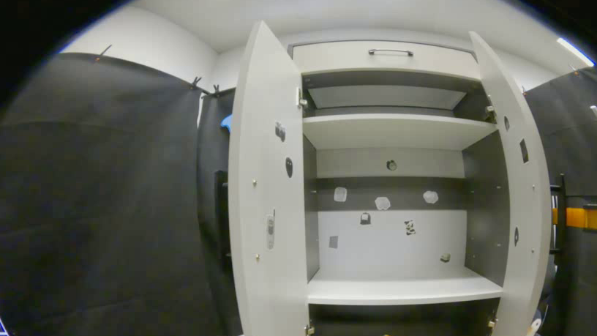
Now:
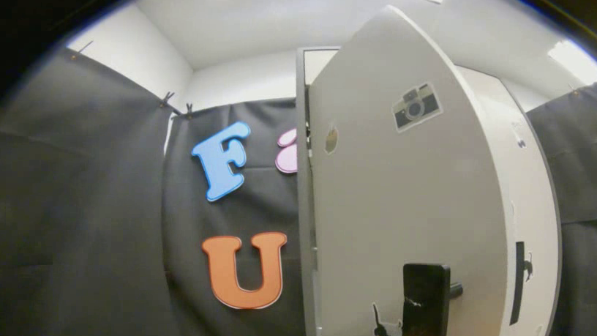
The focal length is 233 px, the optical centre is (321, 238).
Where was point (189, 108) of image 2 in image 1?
[216, 88]
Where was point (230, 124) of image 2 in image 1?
hidden
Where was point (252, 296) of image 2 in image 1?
hidden
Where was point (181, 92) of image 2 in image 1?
[208, 74]
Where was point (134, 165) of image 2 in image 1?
[173, 137]
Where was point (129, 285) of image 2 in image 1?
[167, 231]
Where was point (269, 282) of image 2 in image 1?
hidden
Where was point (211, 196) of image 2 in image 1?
hidden
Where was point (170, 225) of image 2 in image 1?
[204, 184]
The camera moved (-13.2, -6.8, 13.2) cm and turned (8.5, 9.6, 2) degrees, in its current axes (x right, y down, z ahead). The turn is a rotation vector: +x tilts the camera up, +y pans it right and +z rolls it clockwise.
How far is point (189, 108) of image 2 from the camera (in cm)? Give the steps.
Same point in image 1: (216, 88)
Lens distortion: too large to triangulate
Depth ≈ 76.0 cm
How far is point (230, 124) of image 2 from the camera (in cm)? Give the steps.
Same point in image 1: hidden, so can't triangulate
Depth ≈ 78.9 cm
